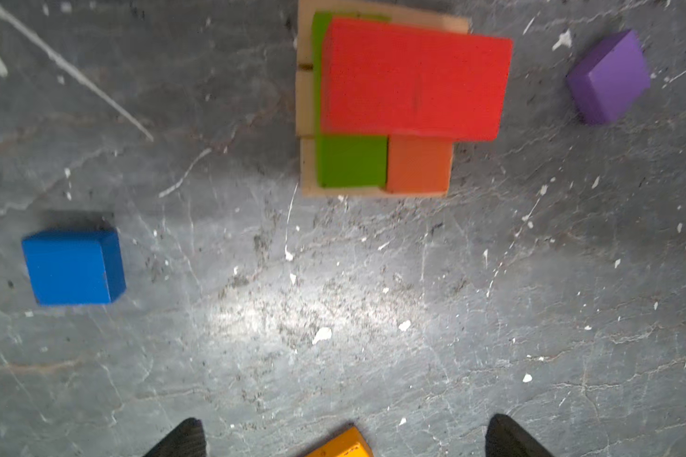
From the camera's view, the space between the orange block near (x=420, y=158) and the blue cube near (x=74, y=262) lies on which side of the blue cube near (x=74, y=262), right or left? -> Right
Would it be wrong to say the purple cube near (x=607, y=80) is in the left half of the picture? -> Yes
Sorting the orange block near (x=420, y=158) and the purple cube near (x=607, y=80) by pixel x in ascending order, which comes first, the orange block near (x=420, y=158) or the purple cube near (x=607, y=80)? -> The orange block
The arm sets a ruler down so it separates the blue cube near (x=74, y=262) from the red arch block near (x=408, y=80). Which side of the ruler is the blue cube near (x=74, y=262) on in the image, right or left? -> Left
